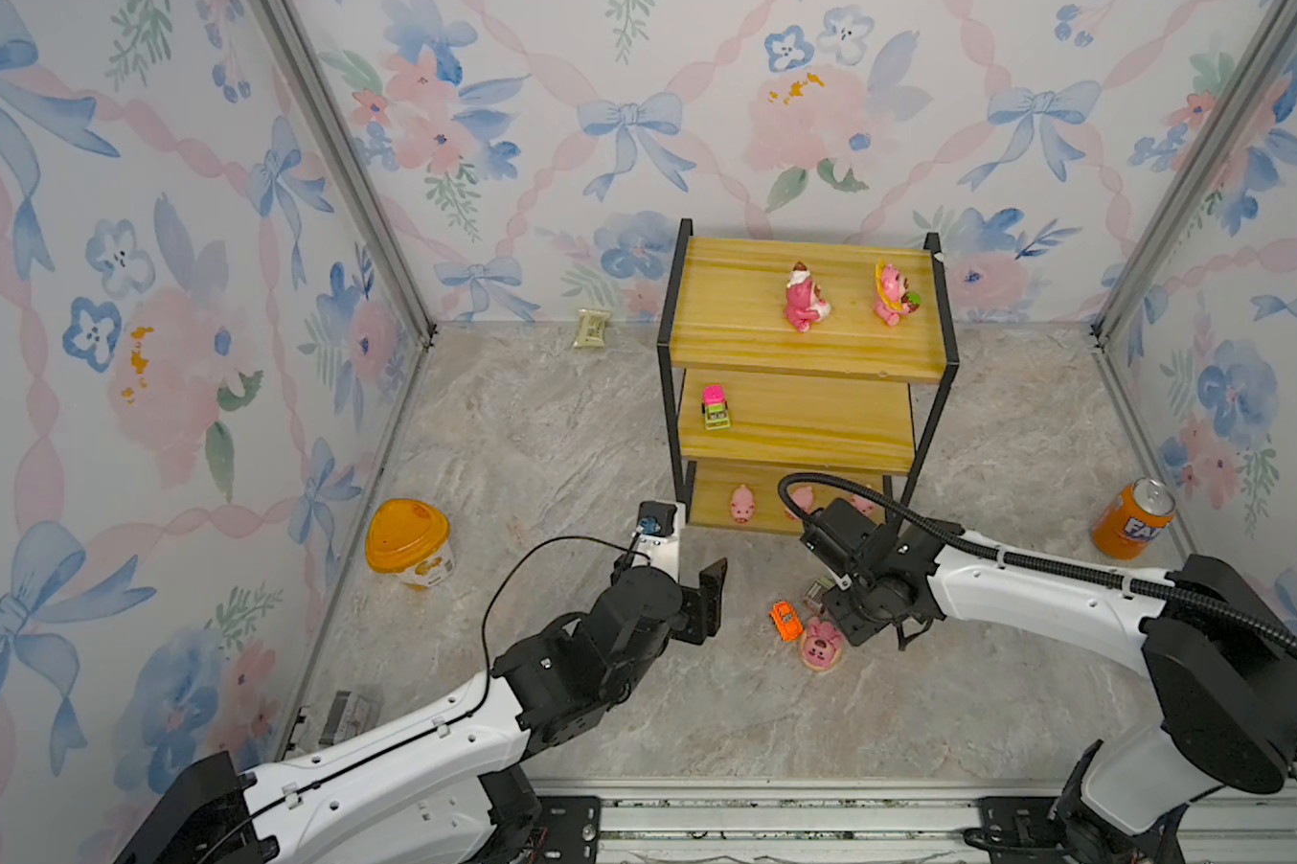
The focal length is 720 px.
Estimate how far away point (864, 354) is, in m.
0.72
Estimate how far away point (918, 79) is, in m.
0.93
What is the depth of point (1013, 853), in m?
0.74
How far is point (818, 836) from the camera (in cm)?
76.8
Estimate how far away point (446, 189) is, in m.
1.06
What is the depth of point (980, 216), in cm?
109.8
